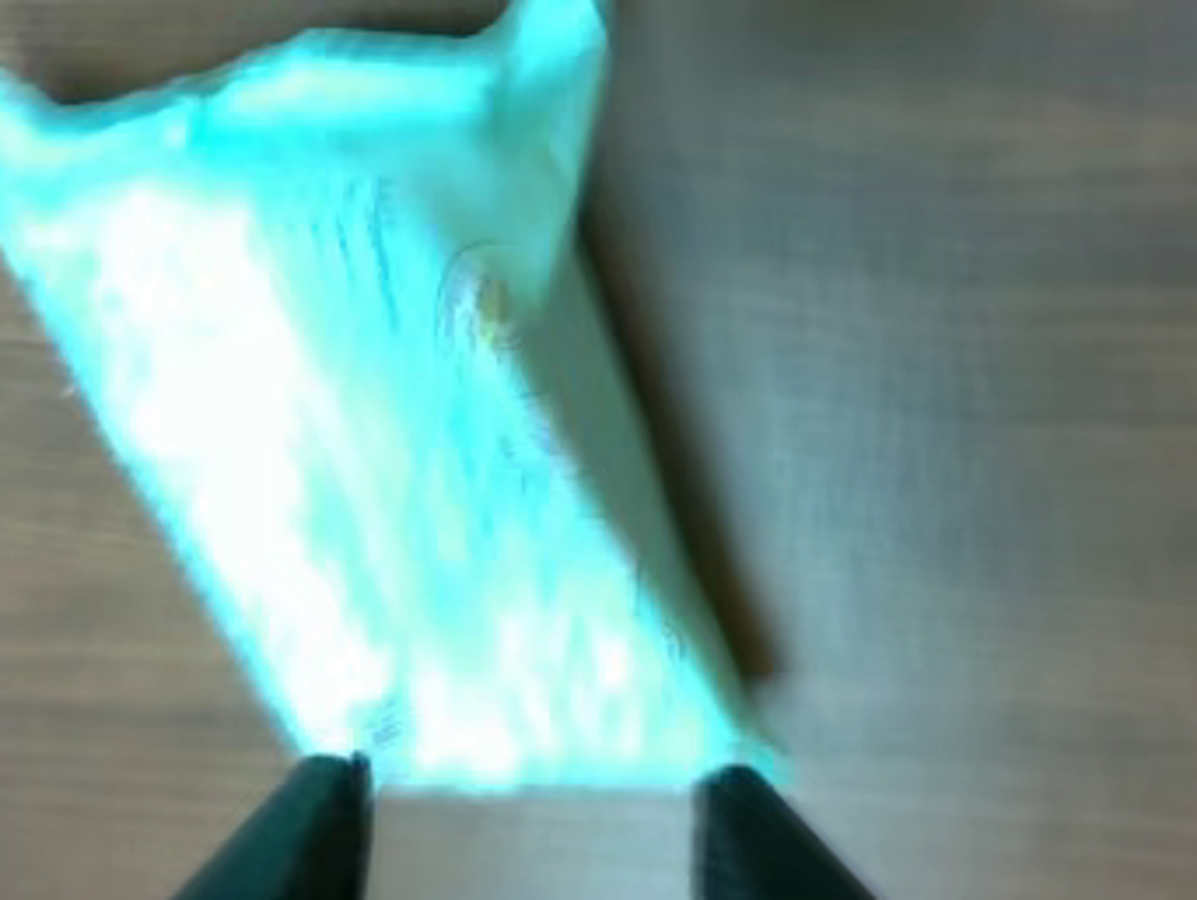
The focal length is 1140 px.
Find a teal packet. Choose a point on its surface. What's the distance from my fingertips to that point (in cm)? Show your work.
Where the fingertips would meet: at (537, 819), depth ≈ 9.5 cm
Teal packet: at (281, 229), depth ≈ 12.8 cm
Ahead = object depth - fingertip depth = 12.8 - 9.5 = 3.3 cm
Right of the fingertips ≈ -2.9 cm
Down from the fingertips ≈ -5.4 cm
Straight-line distance = √(ahead² + right² + down²) = √(3.3² + (-2.9)² + (-5.4)²) = 7.0 cm
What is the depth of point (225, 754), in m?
0.217
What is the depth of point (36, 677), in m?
0.216
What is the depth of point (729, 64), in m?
0.129
